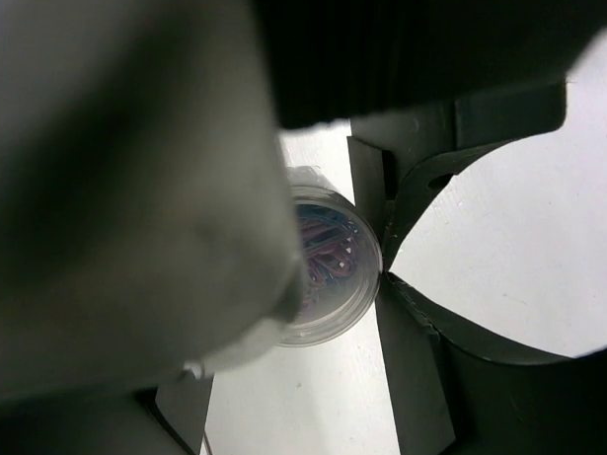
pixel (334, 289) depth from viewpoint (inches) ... 6
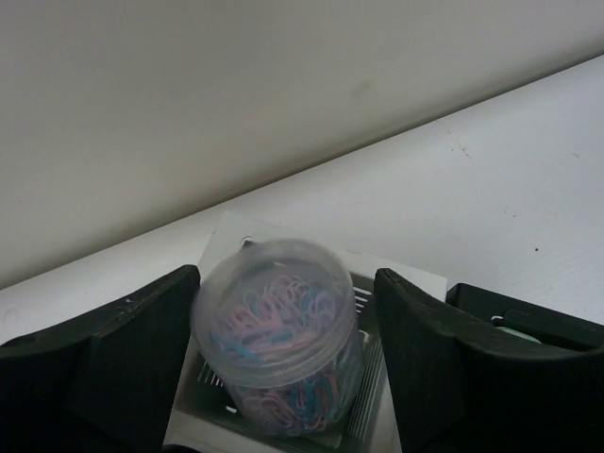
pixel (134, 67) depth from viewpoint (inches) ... 8
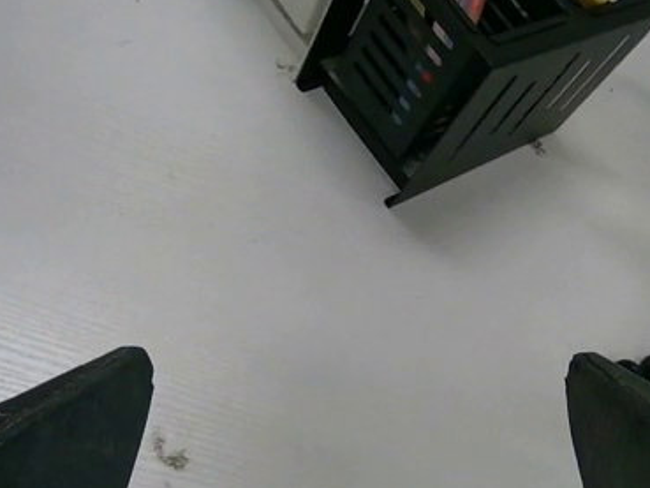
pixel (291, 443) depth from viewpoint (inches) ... 13
